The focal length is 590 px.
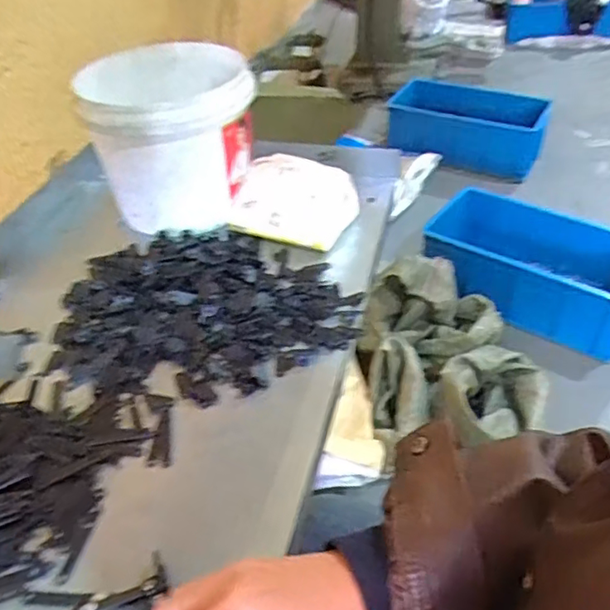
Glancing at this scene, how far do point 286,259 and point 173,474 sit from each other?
0.264 m

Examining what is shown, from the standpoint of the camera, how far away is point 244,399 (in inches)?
18.97

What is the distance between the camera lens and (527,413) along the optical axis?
4.406 feet

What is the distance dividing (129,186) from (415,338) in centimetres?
101.1

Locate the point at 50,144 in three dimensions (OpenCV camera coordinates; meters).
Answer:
(-0.779, -0.490, 1.805)

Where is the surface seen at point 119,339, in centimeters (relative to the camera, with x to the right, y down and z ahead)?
(-16.6, 3.1, 52.9)

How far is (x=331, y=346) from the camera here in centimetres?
51.8

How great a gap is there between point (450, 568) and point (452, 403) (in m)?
1.007

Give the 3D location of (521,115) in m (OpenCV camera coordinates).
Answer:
(0.798, -0.697, 2.174)

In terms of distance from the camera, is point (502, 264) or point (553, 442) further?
point (502, 264)

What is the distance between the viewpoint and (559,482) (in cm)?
32.3

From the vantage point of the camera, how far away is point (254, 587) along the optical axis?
294mm

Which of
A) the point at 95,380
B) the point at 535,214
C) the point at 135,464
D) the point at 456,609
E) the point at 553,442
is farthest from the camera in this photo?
the point at 535,214

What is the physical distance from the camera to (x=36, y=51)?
1688 millimetres

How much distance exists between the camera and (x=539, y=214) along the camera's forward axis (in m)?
1.678

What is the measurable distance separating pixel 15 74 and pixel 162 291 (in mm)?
1451

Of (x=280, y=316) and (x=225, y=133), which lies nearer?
(x=280, y=316)

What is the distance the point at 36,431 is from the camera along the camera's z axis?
1.492ft

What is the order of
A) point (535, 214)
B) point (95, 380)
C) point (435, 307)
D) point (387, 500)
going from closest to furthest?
point (387, 500)
point (95, 380)
point (435, 307)
point (535, 214)

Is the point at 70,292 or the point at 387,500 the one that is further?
the point at 70,292

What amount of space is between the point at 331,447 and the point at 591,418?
0.698 m

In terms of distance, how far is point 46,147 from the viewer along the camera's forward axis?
180.5 cm

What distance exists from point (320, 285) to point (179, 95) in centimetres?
32.4
